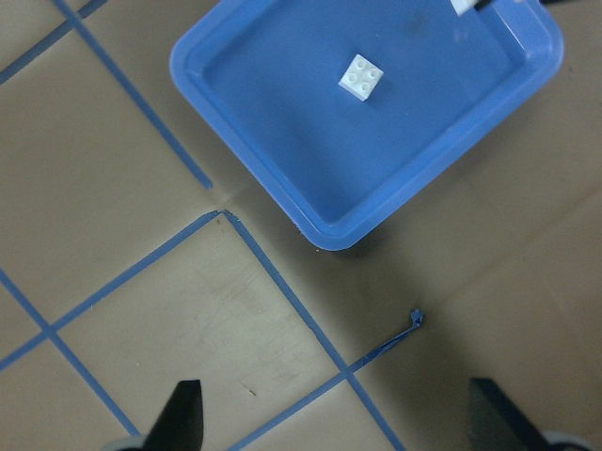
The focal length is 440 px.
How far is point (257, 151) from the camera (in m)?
0.468
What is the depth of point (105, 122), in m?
0.461
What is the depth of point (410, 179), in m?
0.462
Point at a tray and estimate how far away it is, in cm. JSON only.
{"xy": [235, 142], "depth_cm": 43.1}
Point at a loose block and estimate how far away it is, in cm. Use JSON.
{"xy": [360, 75], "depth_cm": 45.1}
